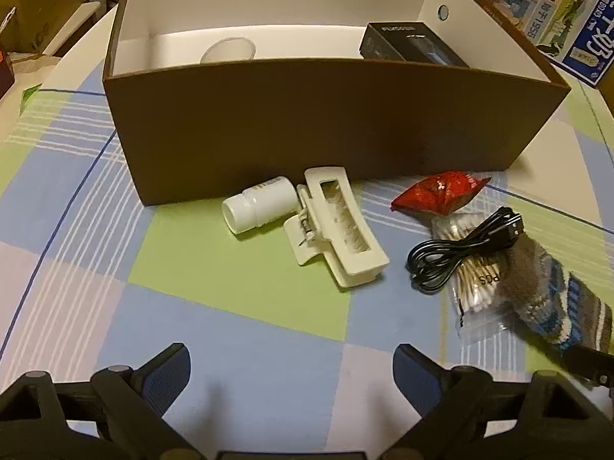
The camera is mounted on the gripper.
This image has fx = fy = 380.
Q: Which way would a fan aimed from the red packet located at (439, 194) at the small white bottle located at (269, 201) push the air, right or left as seen by the camera?
A: left
Q: Would the red packet located at (439, 194) get closer to the centre if the camera's view shifted right?
A: yes
Q: If a printed copy of the photo were rotated by 180 degrees once, where would the box located at (212, 129) be, left or right?
A: right
